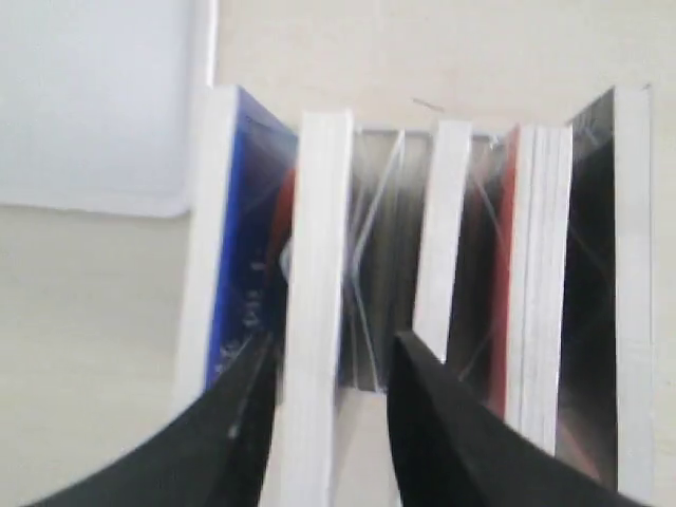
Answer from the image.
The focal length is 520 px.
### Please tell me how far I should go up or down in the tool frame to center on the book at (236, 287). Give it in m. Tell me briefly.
The gripper should go 0.020m down.

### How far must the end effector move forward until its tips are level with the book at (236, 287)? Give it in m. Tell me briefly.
About 0.083m along the axis.

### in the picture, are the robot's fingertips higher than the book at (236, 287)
No.

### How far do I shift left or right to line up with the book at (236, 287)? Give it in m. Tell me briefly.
About 0.038m left.

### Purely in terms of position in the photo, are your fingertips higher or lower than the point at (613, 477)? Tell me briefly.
The fingertips are higher in the photo.

